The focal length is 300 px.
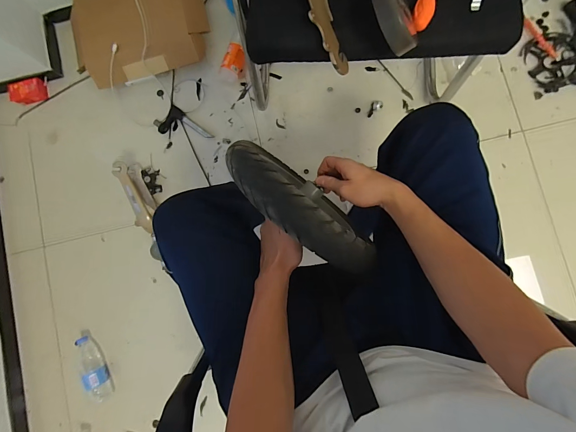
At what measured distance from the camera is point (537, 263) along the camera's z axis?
0.93m

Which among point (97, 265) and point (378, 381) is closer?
point (378, 381)

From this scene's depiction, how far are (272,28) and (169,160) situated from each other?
617 millimetres

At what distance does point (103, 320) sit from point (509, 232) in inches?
52.18

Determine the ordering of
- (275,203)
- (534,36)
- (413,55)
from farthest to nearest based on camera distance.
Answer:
1. (534,36)
2. (413,55)
3. (275,203)

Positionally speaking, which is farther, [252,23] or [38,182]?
[38,182]

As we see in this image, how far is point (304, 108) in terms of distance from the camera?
98.9 cm

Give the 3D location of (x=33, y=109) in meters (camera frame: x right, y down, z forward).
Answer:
(-0.887, -0.374, 1.015)

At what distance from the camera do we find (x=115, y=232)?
1026mm

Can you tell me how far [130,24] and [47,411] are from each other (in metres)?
1.27

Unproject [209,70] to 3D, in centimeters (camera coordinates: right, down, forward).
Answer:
(-26.7, -49.4, 99.3)

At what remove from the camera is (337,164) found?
18.75 inches

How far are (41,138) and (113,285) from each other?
56.4cm

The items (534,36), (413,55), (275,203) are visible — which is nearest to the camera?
(275,203)

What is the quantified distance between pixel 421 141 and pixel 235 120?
2.292 feet

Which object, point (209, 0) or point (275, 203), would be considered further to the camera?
point (209, 0)

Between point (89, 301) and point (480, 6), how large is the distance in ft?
4.21

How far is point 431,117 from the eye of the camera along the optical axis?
1.467ft

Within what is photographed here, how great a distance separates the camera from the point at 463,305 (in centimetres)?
35.3

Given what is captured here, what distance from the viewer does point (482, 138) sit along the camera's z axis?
3.143 ft

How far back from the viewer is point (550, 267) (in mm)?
919

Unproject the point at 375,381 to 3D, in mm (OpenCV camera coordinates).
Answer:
(102, 194, 374)

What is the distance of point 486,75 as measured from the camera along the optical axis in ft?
3.14
